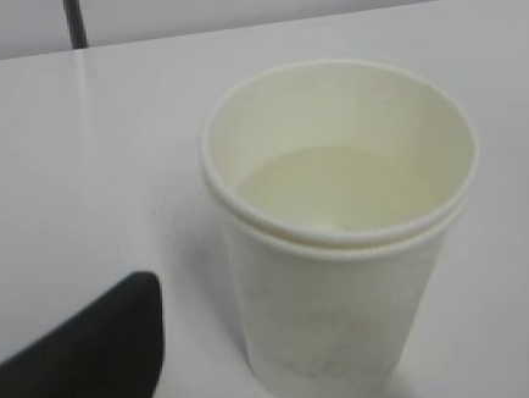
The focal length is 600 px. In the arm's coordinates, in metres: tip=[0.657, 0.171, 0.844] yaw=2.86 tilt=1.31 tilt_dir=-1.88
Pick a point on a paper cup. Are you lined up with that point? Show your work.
Paper cup: pixel (340, 241)
Spot straight below the gripper: (362, 304)
Error right in the image ≈ -0.006 m
Error up in the image ≈ 0.005 m
Image right, in the arm's axes = (cos(yaw), sin(yaw)) = (cos(2.86), sin(2.86)) = (-0.961, 0.278)
Image up, in the arm's axes = (-sin(yaw), cos(yaw)) = (-0.278, -0.961)
Move = error right * image right + error up * image up = -0.006 * (-0.961, 0.278) + 0.005 * (-0.278, -0.961) = (0.004, -0.006) m
New position = tip + move = (0.657, 0.171) + (0.004, -0.006) = (0.661, 0.165) m
Distance to move = sqrt(0.004^2 + (-0.006)^2) = 0.007 m
Lined up (within 0.02 m)? 0.007 < 0.02, so yes
